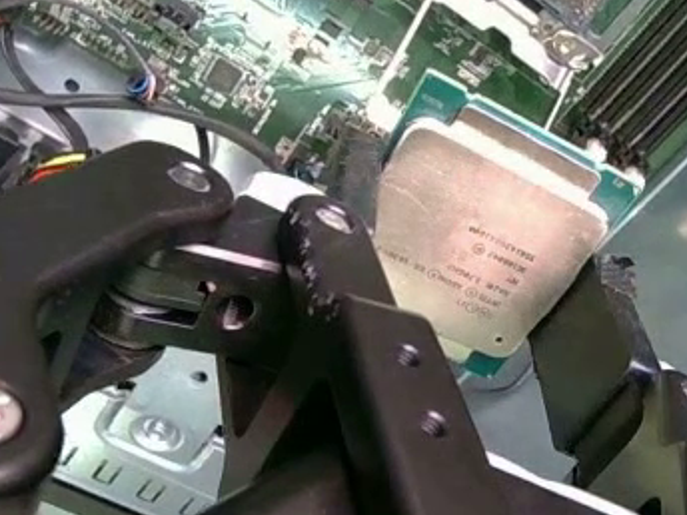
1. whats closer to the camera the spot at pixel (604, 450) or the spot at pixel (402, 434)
The spot at pixel (402, 434)
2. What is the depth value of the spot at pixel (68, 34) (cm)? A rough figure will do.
Roughly 31cm
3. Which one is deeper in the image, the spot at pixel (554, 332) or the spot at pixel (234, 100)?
The spot at pixel (234, 100)
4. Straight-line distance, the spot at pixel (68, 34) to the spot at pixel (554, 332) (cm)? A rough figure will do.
Roughly 23cm
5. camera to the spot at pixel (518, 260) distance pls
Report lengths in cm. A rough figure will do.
Roughly 15cm
